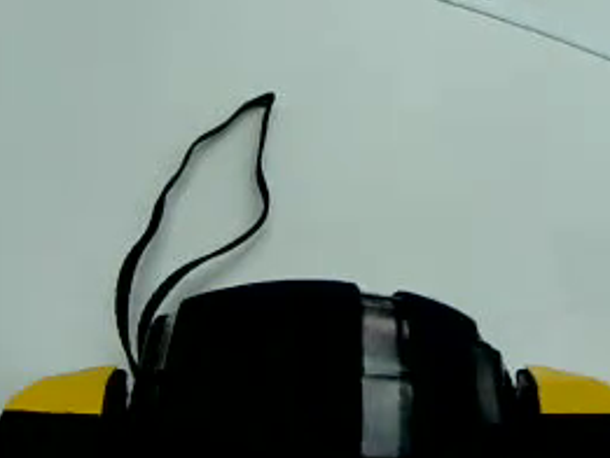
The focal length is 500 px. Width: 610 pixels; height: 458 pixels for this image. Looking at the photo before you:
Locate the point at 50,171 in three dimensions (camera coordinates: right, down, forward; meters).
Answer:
(-0.112, -0.021, 0.194)

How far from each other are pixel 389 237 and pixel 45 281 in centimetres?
14.3

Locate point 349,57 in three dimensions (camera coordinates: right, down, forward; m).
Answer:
(0.028, -0.109, 0.298)

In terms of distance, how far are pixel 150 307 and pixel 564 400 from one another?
12.9 centimetres

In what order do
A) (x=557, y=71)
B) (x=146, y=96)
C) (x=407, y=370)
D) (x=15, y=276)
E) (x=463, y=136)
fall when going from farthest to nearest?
(x=557, y=71) > (x=463, y=136) > (x=146, y=96) > (x=15, y=276) > (x=407, y=370)

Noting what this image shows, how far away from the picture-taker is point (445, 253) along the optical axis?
0.215m

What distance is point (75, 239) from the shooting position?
178 mm

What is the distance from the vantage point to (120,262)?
0.582ft

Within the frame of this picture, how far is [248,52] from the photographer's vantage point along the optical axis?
27.8cm

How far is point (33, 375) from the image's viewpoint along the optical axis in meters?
0.143

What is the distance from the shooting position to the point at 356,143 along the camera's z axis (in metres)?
0.247

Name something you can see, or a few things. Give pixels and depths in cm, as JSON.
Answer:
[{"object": "round black tape measure case", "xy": [316, 426], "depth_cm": 8.0}]

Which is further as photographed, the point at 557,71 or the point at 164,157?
the point at 557,71

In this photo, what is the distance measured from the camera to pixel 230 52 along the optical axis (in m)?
0.273

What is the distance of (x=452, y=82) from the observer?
0.306m

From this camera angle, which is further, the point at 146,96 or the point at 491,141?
the point at 491,141

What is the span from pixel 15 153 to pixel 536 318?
245 millimetres

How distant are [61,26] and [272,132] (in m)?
0.153
